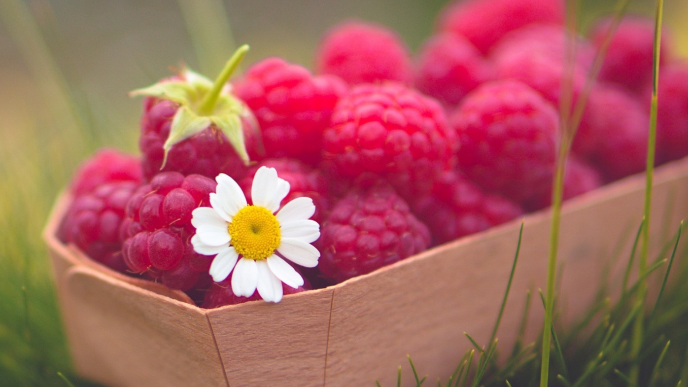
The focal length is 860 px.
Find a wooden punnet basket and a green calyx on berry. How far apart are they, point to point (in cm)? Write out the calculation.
Wooden punnet basket: pixel (347, 318), depth ≈ 12.9 cm
Green calyx on berry: pixel (203, 105), depth ≈ 14.0 cm
Difference across the image ≈ 4.0 cm
Depth difference = 14.0 − 12.9 = 1.1 cm
Distance = √(difference across the image² + depth difference²) = √(4.0² + 1.1²) = 4.1 cm
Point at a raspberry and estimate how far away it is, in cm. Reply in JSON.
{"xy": [389, 139], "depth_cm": 13.9}
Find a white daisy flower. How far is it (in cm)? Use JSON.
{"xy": [257, 235], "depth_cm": 12.7}
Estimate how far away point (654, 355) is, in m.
0.158
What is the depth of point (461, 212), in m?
0.151
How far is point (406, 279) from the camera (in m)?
0.134
